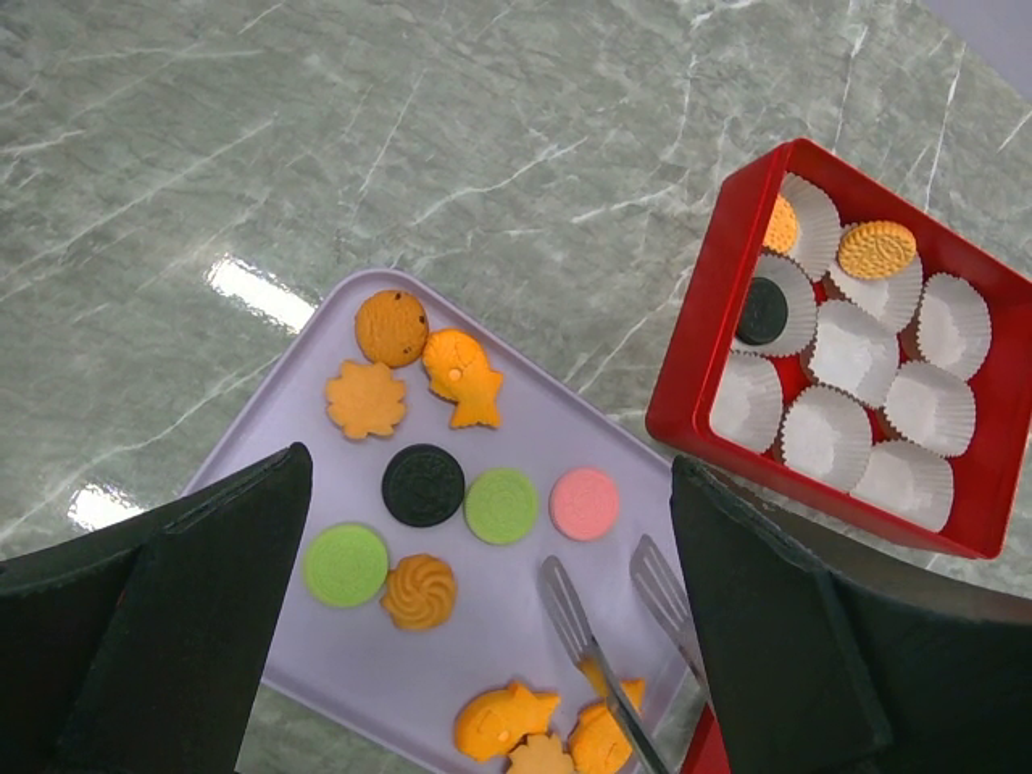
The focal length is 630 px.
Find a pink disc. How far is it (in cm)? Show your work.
Location: (586, 495)
Edge pixels: (584, 468), (584, 539)
Span in the image = 539 − 468 = 71 px
True span ≈ 4.3 cm
Distance from the camera = focal length × true span / span in the image = 630 × 4.3 / 71 = 38.2 cm
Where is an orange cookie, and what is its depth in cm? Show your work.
Location: (392, 329)
Edge pixels: (391, 291), (391, 366)
Span in the image = 366 − 291 = 75 px
True span ≈ 4.3 cm
Distance from the camera = focal length × true span / span in the image = 630 × 4.3 / 75 = 36.1 cm
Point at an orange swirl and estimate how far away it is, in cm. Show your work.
Location: (416, 600)
Edge pixels: (410, 629), (430, 555)
Span in the image = √((430 − 410)² + (629 − 555)²) = 77 px
True span ≈ 4.0 cm
Distance from the camera = focal length × true span / span in the image = 630 × 4.0 / 77 = 32.7 cm
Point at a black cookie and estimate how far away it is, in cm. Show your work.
Location: (424, 482)
Edge pixels: (382, 485), (465, 485)
Span in the image = 465 − 382 = 83 px
True span ≈ 4.5 cm
Distance from the camera = focal length × true span / span in the image = 630 × 4.5 / 83 = 34.2 cm
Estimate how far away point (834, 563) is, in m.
0.084
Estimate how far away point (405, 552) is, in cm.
35.3
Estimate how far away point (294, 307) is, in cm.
34.6
